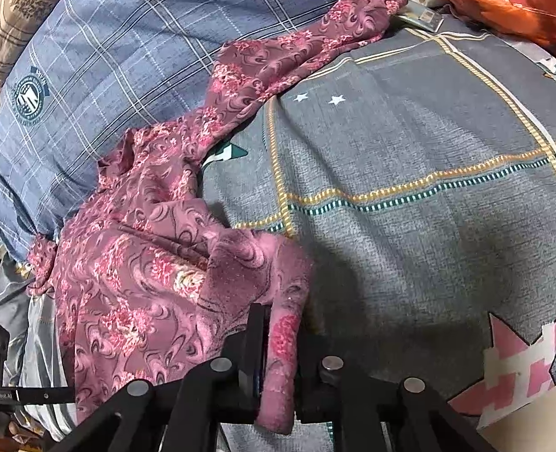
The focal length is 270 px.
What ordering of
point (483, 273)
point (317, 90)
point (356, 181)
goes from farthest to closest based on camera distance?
point (317, 90), point (356, 181), point (483, 273)

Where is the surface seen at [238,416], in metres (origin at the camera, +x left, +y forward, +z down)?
(0.011, 0.065, 0.056)

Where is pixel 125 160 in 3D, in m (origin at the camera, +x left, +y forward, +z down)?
(0.272, 0.420, -0.122)

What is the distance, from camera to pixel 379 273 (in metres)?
0.163

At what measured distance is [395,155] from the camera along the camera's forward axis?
0.188 m

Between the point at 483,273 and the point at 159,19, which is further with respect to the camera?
the point at 159,19

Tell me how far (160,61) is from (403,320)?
474 millimetres

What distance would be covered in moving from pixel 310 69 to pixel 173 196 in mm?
230

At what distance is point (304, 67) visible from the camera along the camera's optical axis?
302mm

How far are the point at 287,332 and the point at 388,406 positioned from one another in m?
0.044

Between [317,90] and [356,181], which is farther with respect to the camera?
[317,90]

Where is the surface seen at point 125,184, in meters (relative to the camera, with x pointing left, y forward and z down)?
(0.242, 0.378, -0.070)

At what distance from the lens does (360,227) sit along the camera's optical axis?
180 millimetres

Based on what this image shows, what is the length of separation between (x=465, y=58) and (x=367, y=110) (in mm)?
148

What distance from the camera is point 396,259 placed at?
6.35 inches

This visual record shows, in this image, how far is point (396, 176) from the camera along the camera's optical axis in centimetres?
18.1

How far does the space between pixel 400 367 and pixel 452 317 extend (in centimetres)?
4.4

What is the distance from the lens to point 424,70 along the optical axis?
0.221 metres

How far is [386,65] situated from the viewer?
24.9 cm

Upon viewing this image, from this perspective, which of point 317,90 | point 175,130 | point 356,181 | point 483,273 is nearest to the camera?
point 483,273

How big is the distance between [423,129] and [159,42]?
15.97 inches

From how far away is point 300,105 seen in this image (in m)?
0.267

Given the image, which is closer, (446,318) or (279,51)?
(446,318)
